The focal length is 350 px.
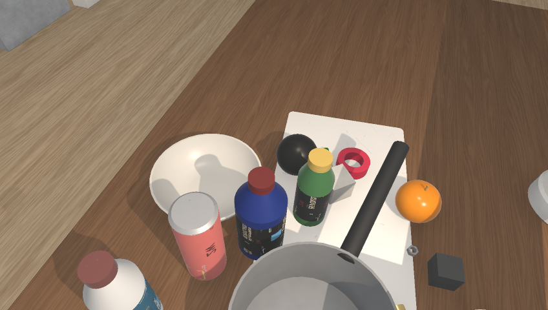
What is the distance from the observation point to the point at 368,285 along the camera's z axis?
0.385 metres

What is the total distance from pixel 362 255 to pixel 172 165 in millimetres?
314

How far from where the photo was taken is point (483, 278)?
46.6cm

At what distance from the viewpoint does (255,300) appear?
43.3 cm

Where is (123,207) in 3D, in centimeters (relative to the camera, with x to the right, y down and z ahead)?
(-22.4, 7.9, 51.6)

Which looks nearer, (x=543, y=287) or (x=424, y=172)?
(x=543, y=287)

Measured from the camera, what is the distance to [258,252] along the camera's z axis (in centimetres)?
45.1

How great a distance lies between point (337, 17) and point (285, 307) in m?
0.740

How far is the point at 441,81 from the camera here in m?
0.743

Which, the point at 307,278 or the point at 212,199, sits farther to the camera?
the point at 307,278

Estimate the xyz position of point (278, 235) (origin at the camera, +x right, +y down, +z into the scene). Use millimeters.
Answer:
(6, 101, 435)

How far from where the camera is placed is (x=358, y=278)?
396mm

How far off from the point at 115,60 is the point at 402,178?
173.0 centimetres

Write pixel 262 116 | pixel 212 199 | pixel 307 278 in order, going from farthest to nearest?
pixel 262 116 > pixel 307 278 > pixel 212 199

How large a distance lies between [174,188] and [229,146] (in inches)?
4.25

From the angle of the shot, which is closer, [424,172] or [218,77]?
[424,172]

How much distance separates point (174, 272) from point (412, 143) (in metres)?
0.451

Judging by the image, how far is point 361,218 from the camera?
1.319 ft

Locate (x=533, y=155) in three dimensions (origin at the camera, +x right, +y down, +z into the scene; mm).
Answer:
(461, 1, 615)

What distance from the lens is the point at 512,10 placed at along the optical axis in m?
0.964

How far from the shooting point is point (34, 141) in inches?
57.16

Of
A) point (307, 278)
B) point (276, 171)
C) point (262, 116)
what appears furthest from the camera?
point (262, 116)

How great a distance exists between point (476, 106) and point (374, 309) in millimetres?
501
